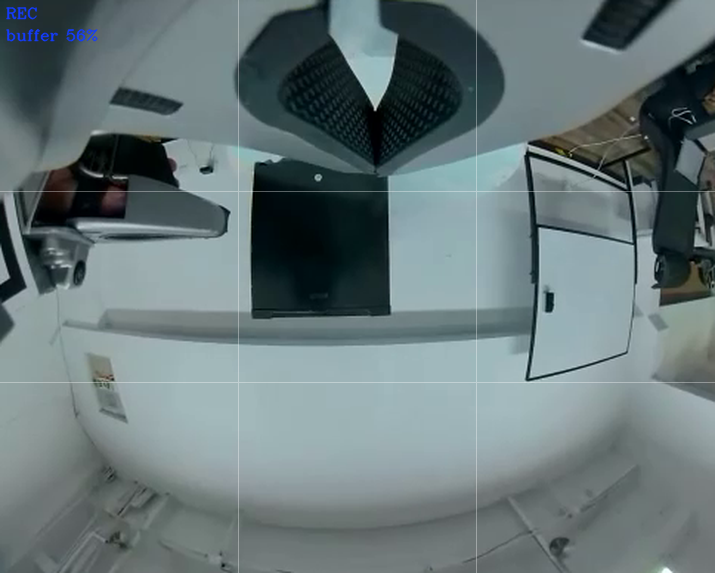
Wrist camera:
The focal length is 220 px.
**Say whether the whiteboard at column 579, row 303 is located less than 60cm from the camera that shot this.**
no

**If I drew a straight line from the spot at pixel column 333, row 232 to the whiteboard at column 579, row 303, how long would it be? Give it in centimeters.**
Approximately 147.7cm.

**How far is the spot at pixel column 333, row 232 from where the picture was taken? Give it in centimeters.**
I'd estimate 61.5cm.

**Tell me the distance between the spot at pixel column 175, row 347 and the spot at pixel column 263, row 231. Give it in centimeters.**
Roughly 111.5cm.

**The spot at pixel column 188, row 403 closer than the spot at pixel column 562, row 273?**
no

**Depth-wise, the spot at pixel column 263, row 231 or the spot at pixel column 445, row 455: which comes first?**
the spot at pixel column 263, row 231

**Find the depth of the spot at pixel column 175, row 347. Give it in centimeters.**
Close to 113.2cm.

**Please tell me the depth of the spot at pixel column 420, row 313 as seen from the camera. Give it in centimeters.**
That's 128.3cm.

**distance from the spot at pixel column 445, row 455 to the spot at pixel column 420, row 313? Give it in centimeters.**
That's roughly 98.0cm.

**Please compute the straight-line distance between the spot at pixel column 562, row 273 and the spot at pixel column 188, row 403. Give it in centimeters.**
Around 238.8cm.

